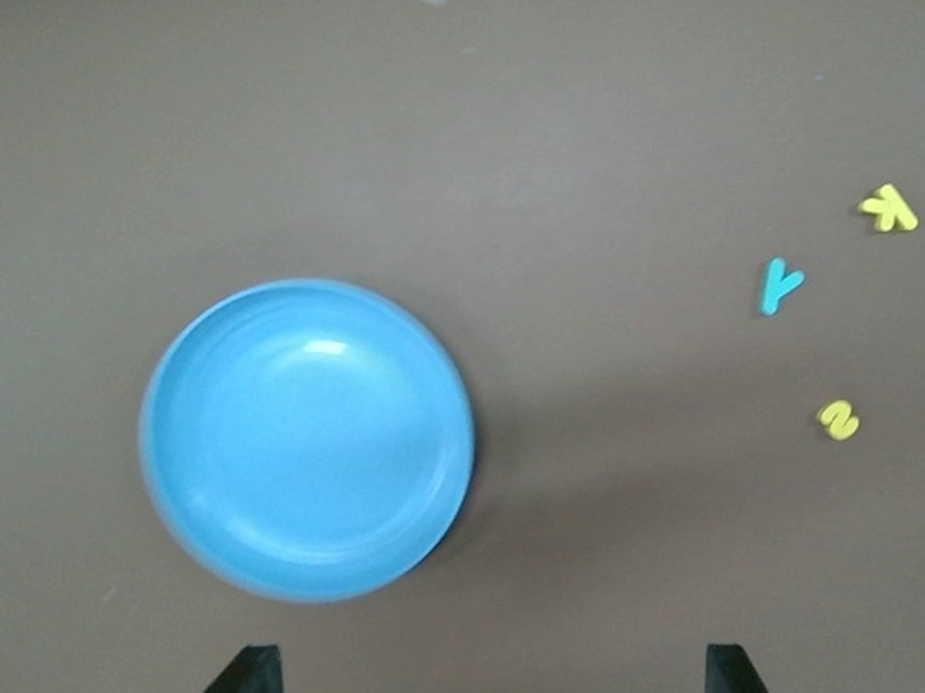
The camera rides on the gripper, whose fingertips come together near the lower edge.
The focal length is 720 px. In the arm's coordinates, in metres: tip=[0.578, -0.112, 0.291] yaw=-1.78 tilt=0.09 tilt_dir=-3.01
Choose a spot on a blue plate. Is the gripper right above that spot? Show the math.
Blue plate: at (306, 423)
Where the gripper would land: (512, 408)
Gap right in the picture ≈ -0.128 m
Gap up in the picture ≈ -0.005 m
Picture right, in the arm's axes = (cos(yaw), sin(yaw)) = (cos(-1.78), sin(-1.78)) = (-0.208, -0.978)
Picture up, in the arm's axes = (-sin(yaw), cos(yaw)) = (0.978, -0.208)
Move = gap right * picture right + gap up * picture up = -0.128 * (-0.208, -0.978) + (-0.005) * (0.978, -0.208) = (0.022, 0.126) m
Target = tip + move = (0.578, -0.112) + (0.022, 0.126) = (0.600, 0.014) m
Length of the move = sqrt(0.022^2 + 0.126^2) = 0.128 m
Lined up (within 0.02 m)? 0.128 >= 0.02, so no
